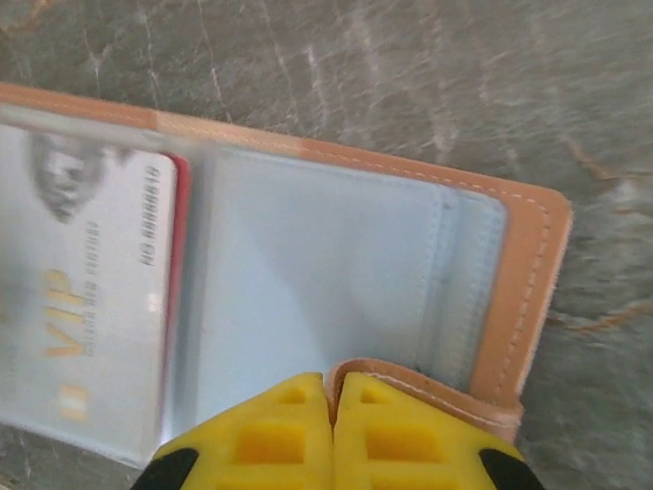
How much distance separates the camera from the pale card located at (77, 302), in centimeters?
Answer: 12.6 centimeters
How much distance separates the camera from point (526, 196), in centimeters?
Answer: 8.7 centimeters
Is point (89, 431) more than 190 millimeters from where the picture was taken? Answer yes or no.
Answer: no
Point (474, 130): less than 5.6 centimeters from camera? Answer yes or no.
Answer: no
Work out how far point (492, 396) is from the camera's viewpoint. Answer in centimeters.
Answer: 9.6 centimeters
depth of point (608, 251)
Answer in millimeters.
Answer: 86 millimeters
